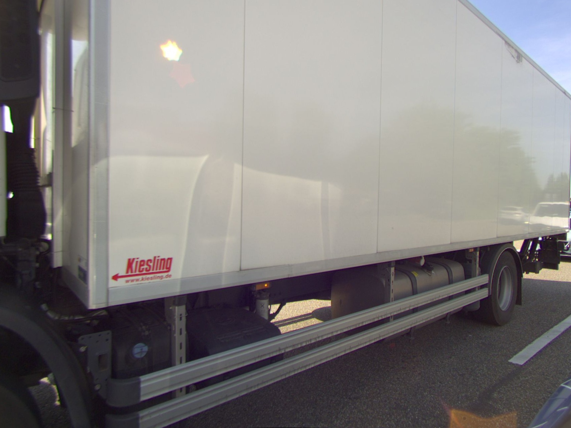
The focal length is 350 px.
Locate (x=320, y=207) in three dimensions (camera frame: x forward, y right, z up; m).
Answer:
(2.29, 0.23, 0.04)

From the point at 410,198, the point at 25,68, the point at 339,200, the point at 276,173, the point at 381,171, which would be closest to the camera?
the point at 25,68

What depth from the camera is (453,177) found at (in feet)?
11.5

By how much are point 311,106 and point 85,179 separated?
1.24 m

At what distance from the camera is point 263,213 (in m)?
1.91

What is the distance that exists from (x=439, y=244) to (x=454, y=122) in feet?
3.94

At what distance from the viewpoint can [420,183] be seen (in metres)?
3.15

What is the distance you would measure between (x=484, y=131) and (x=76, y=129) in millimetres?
4004

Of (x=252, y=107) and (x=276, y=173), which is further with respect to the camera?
(x=276, y=173)

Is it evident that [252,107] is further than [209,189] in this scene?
Yes

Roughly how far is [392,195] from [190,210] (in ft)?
5.91

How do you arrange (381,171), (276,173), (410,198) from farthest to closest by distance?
(410,198)
(381,171)
(276,173)

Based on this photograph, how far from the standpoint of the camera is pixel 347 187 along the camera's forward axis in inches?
98.7

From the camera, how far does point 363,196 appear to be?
104 inches

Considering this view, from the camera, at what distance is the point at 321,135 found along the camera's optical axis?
233cm

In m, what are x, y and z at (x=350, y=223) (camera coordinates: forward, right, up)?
(2.52, 0.46, -0.07)

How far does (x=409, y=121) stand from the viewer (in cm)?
299

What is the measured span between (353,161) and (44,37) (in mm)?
1895

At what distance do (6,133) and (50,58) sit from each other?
547 millimetres

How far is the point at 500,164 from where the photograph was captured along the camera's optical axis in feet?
14.1

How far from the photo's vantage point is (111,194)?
1.49m

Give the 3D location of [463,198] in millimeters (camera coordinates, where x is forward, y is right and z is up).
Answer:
(3666, 1843, 159)

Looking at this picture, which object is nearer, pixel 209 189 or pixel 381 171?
pixel 209 189
